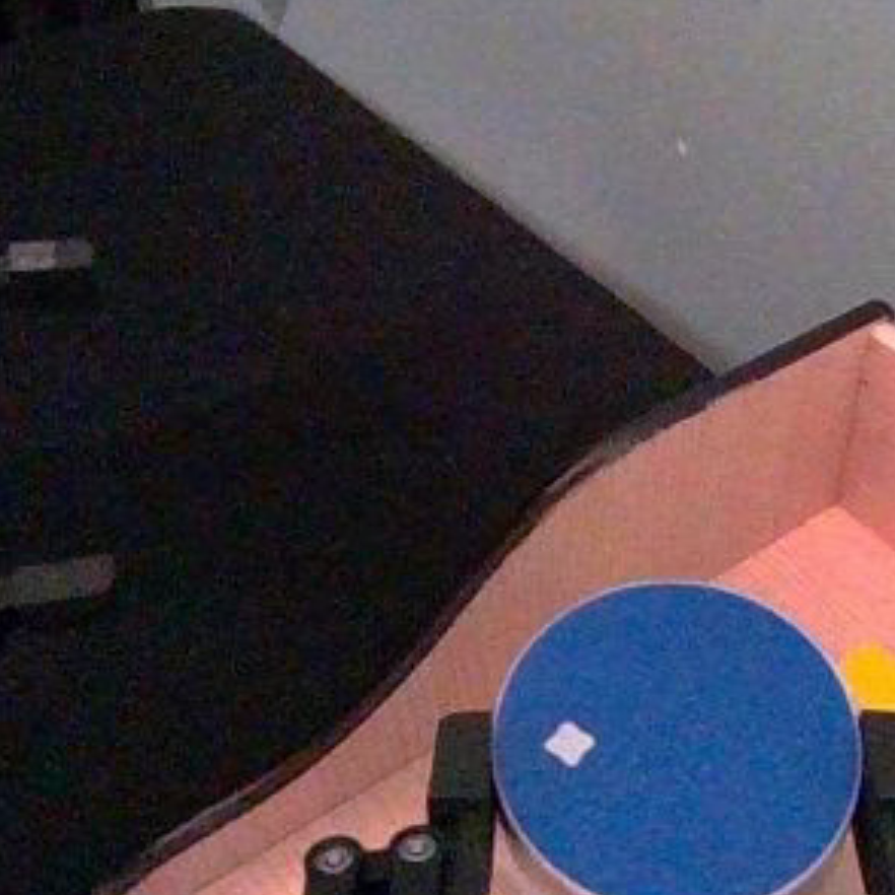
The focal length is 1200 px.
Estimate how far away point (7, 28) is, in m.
0.802
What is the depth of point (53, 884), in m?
0.299
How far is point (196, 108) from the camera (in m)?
0.613
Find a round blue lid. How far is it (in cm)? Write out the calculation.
Location: (671, 729)
Opposite edges: (494, 750), (856, 750)
Span in pixels = 856 - 494 = 362 px
Actual span: about 4.5 cm
Depth = focal length * actual span / span in pixels = 1200 * 4.5 / 362 = 14.9 cm
